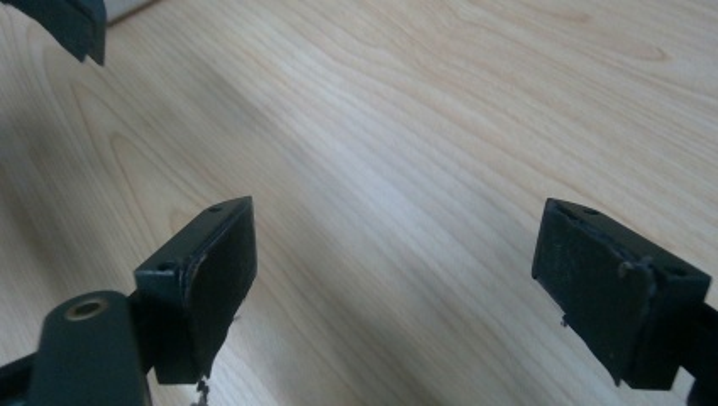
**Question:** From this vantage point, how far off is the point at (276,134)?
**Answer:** 6.7 inches

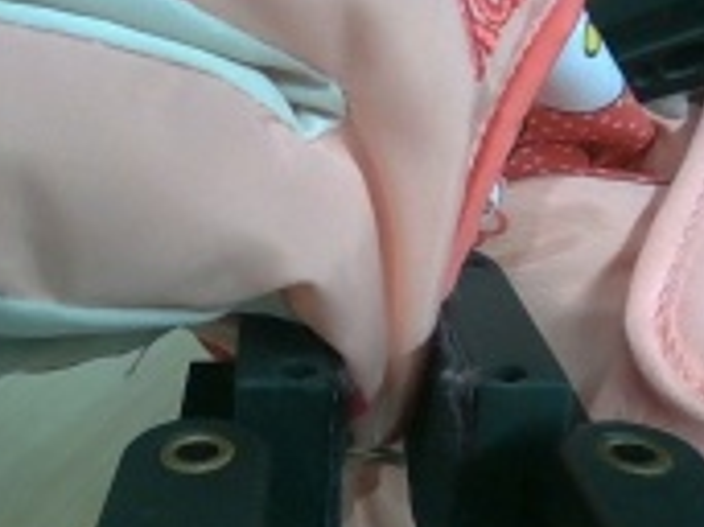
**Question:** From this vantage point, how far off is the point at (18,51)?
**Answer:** 2.9 inches

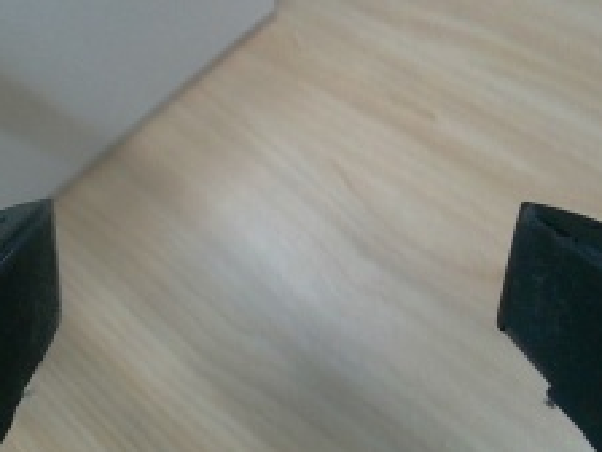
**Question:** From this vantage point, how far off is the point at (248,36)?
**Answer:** 13.8 inches

